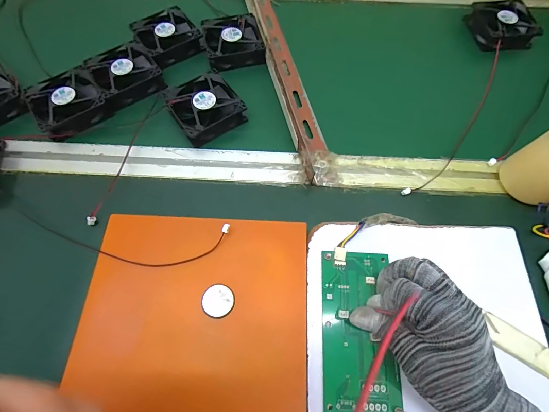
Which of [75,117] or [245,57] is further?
[245,57]

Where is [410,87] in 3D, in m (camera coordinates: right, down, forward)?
(0.242, -0.211, 0.526)

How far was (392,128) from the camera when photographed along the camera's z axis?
0.553m

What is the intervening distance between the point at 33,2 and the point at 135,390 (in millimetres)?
583

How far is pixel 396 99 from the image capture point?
0.540 metres

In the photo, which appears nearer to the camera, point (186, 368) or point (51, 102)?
point (186, 368)

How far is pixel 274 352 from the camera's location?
25.8 centimetres

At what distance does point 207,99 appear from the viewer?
1.198 feet

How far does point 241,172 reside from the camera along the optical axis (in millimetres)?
353

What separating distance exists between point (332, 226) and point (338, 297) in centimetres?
7.0

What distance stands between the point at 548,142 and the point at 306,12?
0.388m

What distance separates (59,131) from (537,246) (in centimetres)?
55.2

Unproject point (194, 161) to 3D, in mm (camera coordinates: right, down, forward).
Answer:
(-97, -53, 359)

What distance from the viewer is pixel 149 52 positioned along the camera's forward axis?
0.399 meters

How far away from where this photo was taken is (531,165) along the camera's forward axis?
12.25 inches

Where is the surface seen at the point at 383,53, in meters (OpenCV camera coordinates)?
(0.192, -0.267, 0.520)

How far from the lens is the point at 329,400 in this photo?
24.4 cm

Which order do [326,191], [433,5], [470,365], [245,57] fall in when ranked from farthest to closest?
[433,5], [245,57], [326,191], [470,365]

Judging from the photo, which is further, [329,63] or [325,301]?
[329,63]

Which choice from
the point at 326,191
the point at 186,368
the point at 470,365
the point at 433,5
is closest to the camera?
the point at 470,365

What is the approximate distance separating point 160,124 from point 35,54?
0.221 meters

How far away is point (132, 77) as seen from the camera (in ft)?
1.273

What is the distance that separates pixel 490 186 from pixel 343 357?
0.263 m
